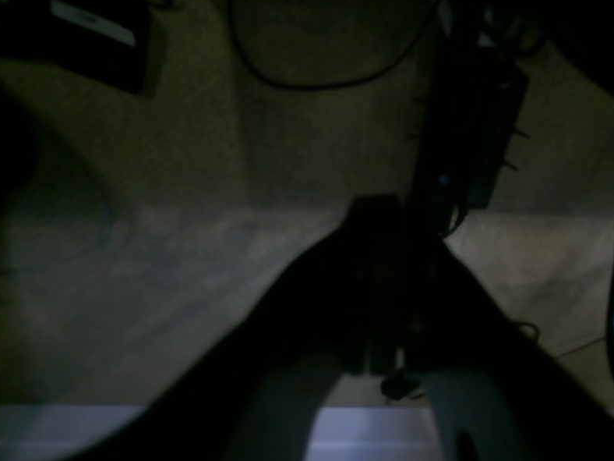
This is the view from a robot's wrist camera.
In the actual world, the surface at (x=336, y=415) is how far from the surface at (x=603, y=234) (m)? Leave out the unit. 0.825
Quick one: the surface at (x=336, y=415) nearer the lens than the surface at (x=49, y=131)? no
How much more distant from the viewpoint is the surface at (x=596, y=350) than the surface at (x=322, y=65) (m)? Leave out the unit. 0.352
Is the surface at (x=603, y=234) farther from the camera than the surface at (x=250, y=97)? yes
